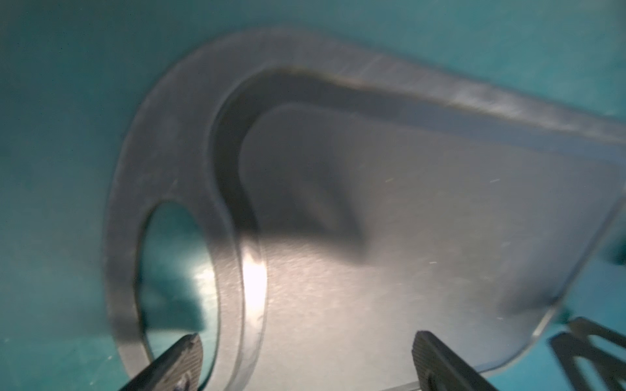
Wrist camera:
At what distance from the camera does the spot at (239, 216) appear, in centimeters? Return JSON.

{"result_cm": 8.5}

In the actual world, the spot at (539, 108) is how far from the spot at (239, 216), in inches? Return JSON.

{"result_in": 5.8}

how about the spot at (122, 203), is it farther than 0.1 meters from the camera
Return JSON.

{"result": false}

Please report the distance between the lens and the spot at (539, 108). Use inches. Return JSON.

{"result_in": 4.1}

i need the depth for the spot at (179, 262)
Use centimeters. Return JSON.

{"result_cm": 8.6}

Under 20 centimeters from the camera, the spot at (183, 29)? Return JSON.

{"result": true}

